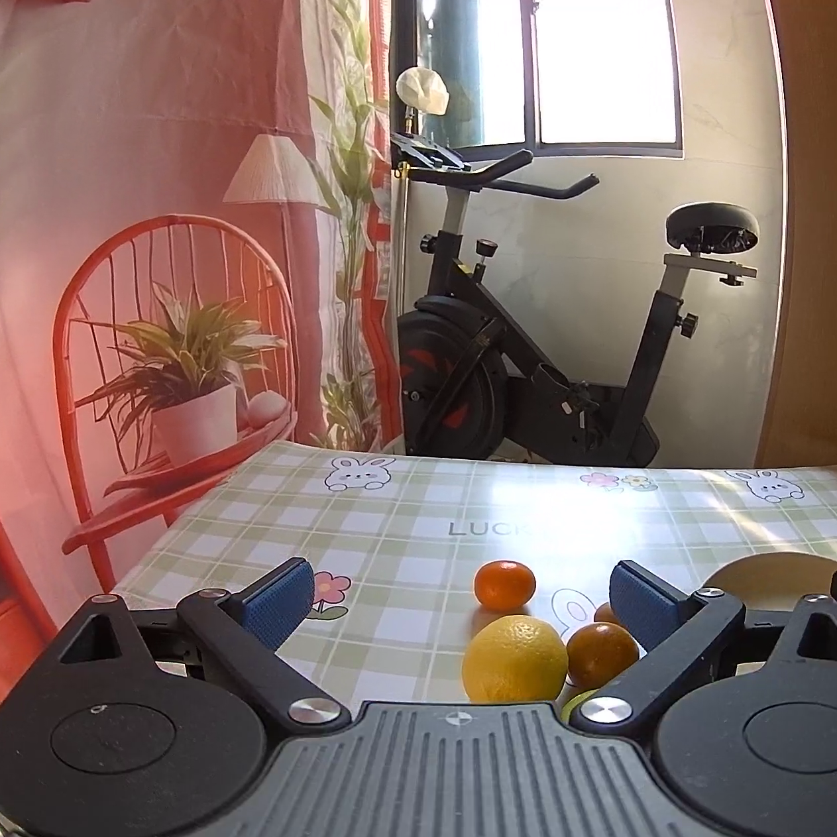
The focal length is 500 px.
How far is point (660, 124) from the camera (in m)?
1.112
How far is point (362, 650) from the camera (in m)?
0.292
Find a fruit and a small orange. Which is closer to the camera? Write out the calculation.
Fruit: pixel (515, 659), depth ≈ 22.8 cm
Small orange: pixel (504, 584), depth ≈ 31.6 cm
Depths: 22.8 < 31.6
Closer: fruit
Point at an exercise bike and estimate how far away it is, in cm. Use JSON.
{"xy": [464, 402], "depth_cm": 128.2}
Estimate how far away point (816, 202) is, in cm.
46.9
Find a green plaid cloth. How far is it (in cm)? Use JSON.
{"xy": [409, 527], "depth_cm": 42.3}
